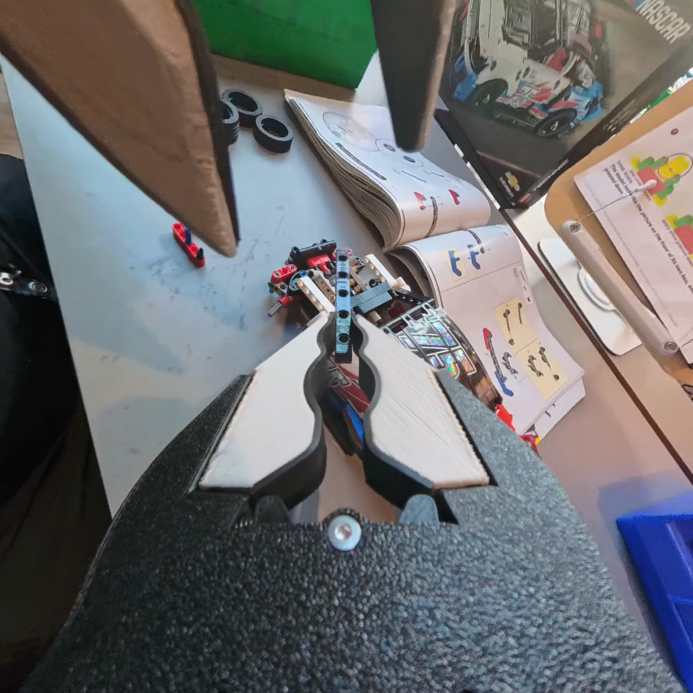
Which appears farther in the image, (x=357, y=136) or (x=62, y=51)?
(x=357, y=136)

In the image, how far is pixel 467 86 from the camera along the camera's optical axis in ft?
1.82

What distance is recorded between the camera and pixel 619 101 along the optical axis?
386mm

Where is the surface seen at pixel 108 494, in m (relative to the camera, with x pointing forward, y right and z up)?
(0.160, -0.131, -0.081)

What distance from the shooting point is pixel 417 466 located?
67mm

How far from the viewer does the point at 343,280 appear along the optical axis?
6.71 inches

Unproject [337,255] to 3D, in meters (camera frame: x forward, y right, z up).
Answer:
(0.181, -0.006, 0.057)

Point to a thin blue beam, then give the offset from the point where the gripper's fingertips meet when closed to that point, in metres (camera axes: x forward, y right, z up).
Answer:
(343,300), offset (0.008, -0.001, 0.012)

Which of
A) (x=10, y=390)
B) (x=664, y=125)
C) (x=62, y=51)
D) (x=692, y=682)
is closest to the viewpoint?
(x=62, y=51)

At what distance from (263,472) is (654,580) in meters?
0.41

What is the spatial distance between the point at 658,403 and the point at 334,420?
535mm

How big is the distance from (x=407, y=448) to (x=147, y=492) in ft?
0.19

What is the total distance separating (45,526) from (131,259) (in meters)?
0.19

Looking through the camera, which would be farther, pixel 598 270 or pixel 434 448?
pixel 598 270

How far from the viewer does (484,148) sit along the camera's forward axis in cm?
54.8

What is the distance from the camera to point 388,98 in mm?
67

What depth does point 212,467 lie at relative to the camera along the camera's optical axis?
0.07 meters

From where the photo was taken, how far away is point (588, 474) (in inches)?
12.52
